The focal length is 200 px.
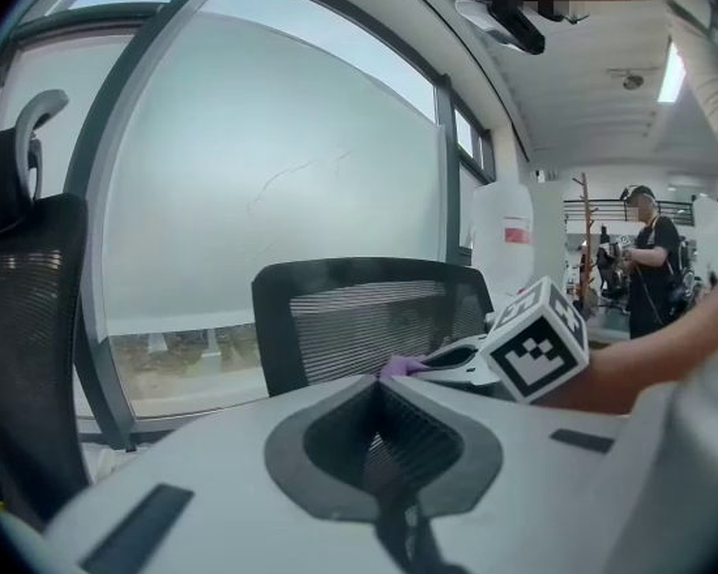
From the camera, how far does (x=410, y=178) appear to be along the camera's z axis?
3.369ft

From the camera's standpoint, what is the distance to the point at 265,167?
60.1 cm

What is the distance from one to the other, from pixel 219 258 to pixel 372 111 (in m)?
1.009

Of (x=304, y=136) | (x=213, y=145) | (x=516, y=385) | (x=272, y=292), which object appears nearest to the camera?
(x=516, y=385)

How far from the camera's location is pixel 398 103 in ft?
2.969

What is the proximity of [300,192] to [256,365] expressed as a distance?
0.689 metres

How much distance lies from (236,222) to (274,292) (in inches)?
21.14

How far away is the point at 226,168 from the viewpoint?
528mm

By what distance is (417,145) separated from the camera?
40.56 inches

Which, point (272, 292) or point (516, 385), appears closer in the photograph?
point (516, 385)

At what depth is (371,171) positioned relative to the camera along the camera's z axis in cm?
86.1

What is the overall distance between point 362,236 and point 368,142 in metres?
0.484

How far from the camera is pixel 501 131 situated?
1515 millimetres

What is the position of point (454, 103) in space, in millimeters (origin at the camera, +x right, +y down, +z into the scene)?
(884, -1734, 1292)

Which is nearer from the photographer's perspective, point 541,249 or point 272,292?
point 272,292

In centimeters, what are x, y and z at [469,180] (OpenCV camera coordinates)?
(99.8, -96.8, 148.8)

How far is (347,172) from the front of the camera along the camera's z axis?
791 millimetres
